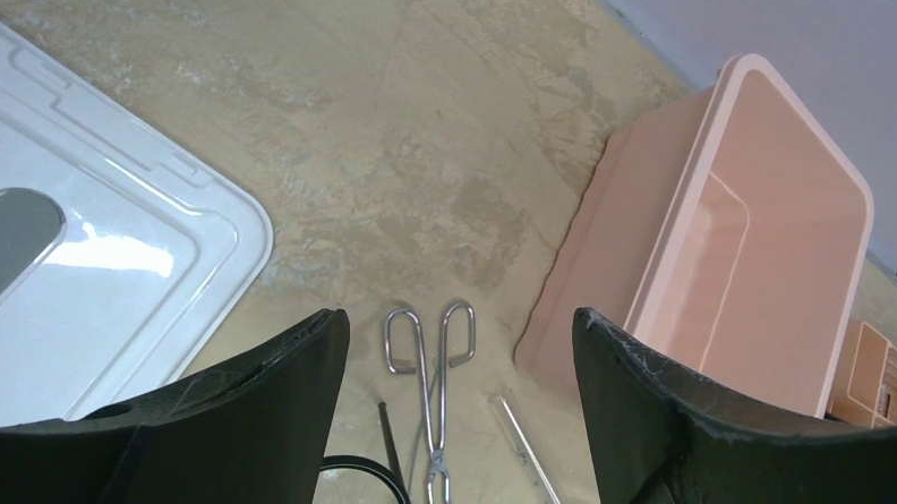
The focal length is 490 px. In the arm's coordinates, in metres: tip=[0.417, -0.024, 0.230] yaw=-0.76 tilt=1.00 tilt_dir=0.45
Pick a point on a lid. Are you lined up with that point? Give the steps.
Lid: pixel (135, 238)
Where the gripper would land if lowered vertically: (319, 293)
Gap right in the image ≈ -0.105 m
Gap up in the image ≈ 0.032 m
Image right, in the arm's axes = (cos(yaw), sin(yaw)) = (cos(-0.76), sin(-0.76)) = (0.725, -0.689)
Image up, in the arm's axes = (-sin(yaw), cos(yaw)) = (0.689, 0.725)
Move = gap right × image right + gap up × image up = -0.105 × (0.725, -0.689) + 0.032 × (0.689, 0.725) = (-0.054, 0.096) m
Target = tip + move = (0.417, -0.024) + (-0.054, 0.096) = (0.363, 0.072) m
Distance to move = √((-0.054)² + 0.096²) = 0.110 m
Lined up (within 0.02 m)? 0.110 ≥ 0.02, so no
